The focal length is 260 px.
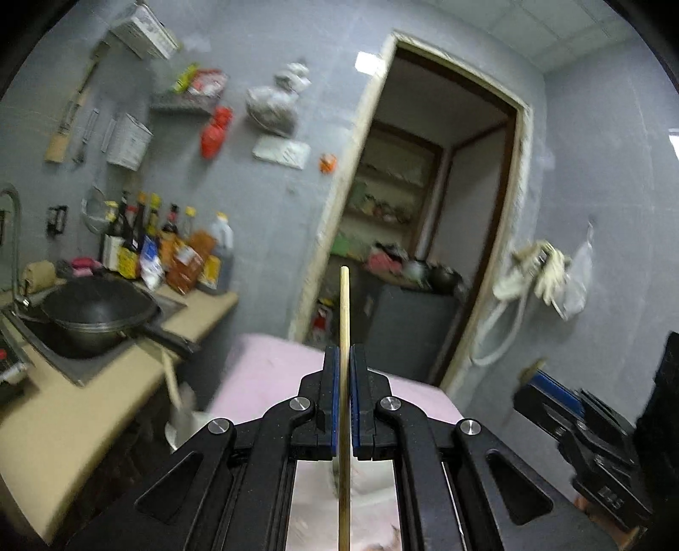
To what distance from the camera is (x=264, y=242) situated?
0.823 meters

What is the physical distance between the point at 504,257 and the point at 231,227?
104.9 cm

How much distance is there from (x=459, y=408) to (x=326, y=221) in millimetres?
1017

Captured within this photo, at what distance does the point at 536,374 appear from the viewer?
0.424 feet

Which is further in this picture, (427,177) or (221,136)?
(427,177)

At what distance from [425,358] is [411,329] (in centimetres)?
21.8

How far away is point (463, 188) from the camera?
1.634 m

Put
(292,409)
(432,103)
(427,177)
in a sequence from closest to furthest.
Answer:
(292,409) < (432,103) < (427,177)

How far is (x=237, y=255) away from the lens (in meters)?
0.819

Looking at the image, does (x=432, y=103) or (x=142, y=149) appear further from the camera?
(x=432, y=103)

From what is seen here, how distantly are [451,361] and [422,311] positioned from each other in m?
0.339

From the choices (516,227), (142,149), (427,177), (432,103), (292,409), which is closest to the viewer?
(292,409)

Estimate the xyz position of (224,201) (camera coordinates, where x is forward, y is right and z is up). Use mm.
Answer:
(775, -387, 281)

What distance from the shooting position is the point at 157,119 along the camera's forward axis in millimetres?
641

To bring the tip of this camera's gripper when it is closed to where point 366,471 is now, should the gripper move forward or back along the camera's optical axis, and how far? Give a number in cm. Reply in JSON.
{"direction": "forward", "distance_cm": 15.7}

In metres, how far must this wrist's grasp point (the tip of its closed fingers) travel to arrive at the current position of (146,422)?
0.369

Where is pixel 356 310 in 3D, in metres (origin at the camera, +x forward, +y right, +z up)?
(1.588, 0.094, -0.147)

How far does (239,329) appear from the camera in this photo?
87.6cm

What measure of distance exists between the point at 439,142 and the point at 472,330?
1753mm

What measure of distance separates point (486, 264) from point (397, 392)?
2.557ft

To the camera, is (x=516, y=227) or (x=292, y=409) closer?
(x=292, y=409)

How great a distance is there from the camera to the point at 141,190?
71.5 centimetres

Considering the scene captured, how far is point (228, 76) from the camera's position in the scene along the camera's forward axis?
66.4 centimetres

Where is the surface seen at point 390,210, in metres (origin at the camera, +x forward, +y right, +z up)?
(2.140, 0.422, 0.647)

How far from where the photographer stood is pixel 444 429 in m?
0.069

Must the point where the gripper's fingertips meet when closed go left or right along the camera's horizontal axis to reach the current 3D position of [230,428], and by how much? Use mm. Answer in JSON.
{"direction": "left", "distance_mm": 32}

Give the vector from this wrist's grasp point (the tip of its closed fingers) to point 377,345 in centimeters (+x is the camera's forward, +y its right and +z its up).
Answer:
(120.2, 19.2, -27.8)
